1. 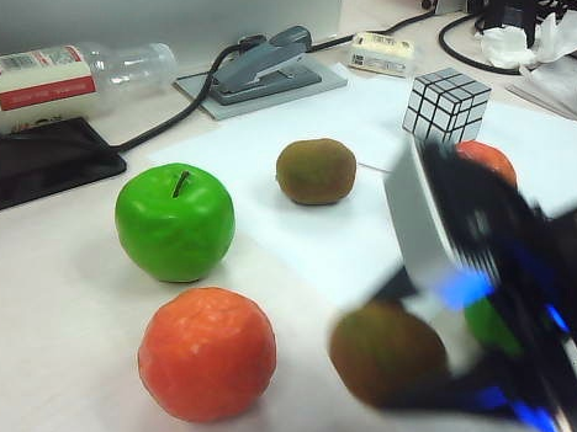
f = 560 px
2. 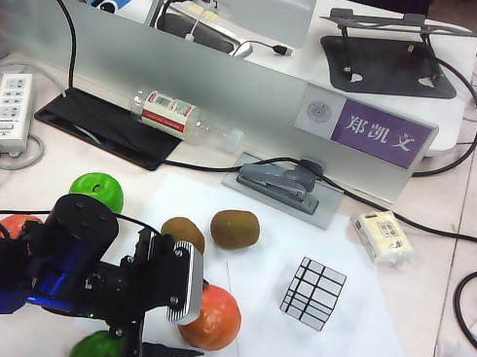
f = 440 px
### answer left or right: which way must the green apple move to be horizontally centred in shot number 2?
Right.

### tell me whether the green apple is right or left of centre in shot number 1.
Left.

